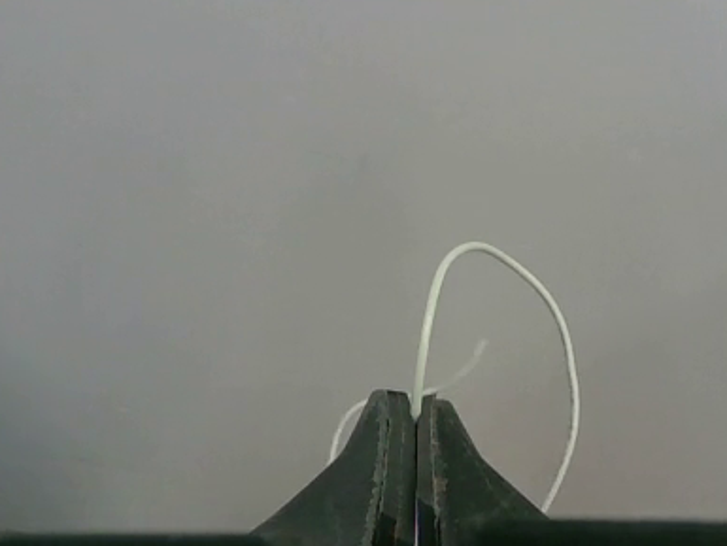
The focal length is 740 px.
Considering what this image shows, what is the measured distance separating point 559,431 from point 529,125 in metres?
0.21

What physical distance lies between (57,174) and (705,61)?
0.32m

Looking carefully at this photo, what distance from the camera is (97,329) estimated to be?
0.46m

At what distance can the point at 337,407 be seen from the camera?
473 millimetres

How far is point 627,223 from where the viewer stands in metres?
0.37

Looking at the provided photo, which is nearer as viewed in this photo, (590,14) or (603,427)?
(590,14)

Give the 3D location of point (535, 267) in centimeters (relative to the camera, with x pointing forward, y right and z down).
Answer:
(39.2, 9.2, -0.3)

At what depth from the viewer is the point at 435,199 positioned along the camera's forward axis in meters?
0.38

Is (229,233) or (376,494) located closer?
(376,494)

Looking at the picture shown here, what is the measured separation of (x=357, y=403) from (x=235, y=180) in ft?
0.55

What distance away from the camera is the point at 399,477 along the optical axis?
0.10m

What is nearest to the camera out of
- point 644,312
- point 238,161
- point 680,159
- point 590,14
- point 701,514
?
point 590,14

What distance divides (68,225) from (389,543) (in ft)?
1.23

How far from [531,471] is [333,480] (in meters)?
0.43

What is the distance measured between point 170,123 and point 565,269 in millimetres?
212

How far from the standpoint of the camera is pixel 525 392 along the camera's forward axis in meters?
0.45

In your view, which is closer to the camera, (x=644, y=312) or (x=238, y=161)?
(x=238, y=161)

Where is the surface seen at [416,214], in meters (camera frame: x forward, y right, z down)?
(0.382, 0.027, -0.029)

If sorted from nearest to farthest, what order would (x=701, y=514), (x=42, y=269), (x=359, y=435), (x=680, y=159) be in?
(x=359, y=435) < (x=680, y=159) < (x=42, y=269) < (x=701, y=514)

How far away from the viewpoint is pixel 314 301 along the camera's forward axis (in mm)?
424

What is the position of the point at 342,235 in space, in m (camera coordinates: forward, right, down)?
(0.395, -0.010, -0.019)

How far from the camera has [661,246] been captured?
37.5 cm

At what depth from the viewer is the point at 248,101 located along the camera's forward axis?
35.7cm
